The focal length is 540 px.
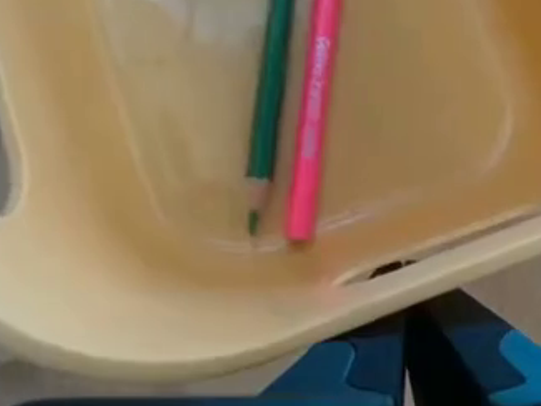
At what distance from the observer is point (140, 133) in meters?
0.156

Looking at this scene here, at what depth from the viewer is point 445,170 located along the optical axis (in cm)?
15.5

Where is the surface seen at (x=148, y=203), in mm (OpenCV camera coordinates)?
(-32, 0, 152)

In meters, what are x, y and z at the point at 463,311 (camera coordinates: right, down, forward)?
(0.029, 0.016, 0.077)

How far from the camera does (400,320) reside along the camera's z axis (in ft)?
0.253

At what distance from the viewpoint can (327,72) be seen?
0.516 feet

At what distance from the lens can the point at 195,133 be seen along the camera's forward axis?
0.156 m

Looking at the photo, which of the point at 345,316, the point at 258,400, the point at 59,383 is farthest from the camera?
the point at 59,383

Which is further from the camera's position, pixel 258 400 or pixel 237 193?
pixel 237 193

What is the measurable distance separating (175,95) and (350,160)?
0.173 feet

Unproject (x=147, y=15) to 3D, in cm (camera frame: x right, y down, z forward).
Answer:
(-3.4, -5.3, 15.9)

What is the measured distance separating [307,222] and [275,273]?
16 millimetres

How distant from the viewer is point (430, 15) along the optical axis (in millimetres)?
161

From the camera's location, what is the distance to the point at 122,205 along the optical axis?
0.145m

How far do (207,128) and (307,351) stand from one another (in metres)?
0.098

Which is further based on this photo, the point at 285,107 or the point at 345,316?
the point at 285,107

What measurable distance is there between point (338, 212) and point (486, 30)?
75 millimetres

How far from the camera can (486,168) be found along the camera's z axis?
15.5 cm

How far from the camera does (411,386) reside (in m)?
0.093

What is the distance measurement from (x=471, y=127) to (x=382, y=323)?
0.334 ft

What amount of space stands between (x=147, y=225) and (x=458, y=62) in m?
0.103

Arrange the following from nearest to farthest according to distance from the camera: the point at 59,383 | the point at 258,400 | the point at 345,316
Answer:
1. the point at 258,400
2. the point at 345,316
3. the point at 59,383

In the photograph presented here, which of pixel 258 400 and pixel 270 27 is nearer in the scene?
pixel 258 400
